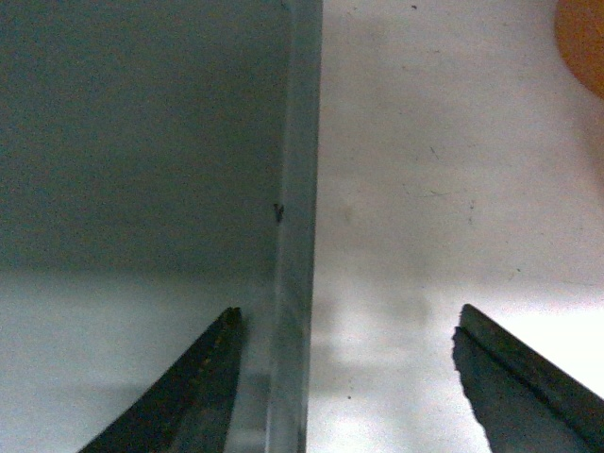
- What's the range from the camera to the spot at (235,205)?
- Approximately 10.8 centimeters.
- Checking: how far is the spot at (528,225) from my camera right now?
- Approximately 11.9 centimeters.
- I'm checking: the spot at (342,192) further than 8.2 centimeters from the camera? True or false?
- True.
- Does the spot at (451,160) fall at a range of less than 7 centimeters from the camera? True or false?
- False.
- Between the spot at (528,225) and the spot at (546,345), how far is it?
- Approximately 3.7 centimeters.
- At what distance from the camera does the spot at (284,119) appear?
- Approximately 11.7 centimeters.
